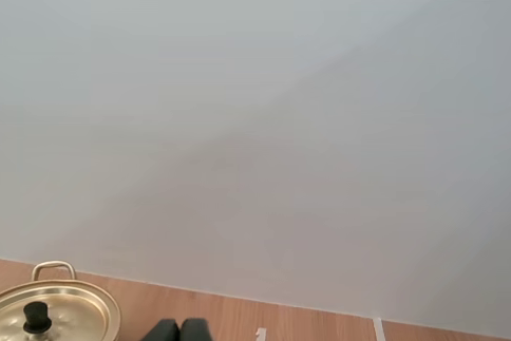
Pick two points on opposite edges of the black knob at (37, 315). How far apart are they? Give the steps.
Real span ≈ 3.3 cm
Edge pixels: (37, 301), (37, 333)
Span in pixels = 333 - 301 = 32 px
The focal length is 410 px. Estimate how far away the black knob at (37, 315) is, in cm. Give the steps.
Depth = focal length * real span / span in pixels = 410 * 3.3 / 32 = 42.3 cm
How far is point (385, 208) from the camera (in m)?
0.518
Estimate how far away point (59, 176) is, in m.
0.579
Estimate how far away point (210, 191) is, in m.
0.549
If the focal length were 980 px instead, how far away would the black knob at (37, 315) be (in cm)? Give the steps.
Depth = focal length * real span / span in pixels = 980 * 3.3 / 32 = 101.1 cm
